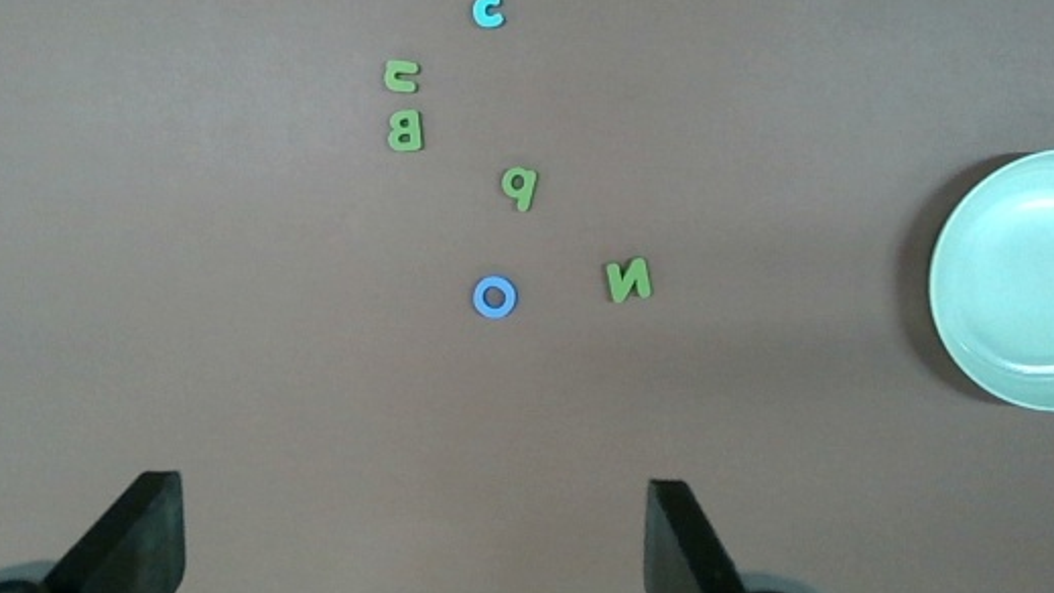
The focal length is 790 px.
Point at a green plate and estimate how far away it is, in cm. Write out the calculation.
Position in the image: (1020, 256)
Endpoints: (1018, 161), (1018, 403)
Size in the image = 403 - 161 = 242 px
Real size ~ 18.4 cm
Distance from the camera = focal length * real size / size in the image = 790 * 18.4 / 242 = 60.1 cm
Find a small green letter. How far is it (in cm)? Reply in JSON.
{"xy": [632, 281], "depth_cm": 61.8}
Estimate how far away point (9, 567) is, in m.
0.66
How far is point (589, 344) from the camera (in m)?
0.63
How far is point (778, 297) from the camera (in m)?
0.62
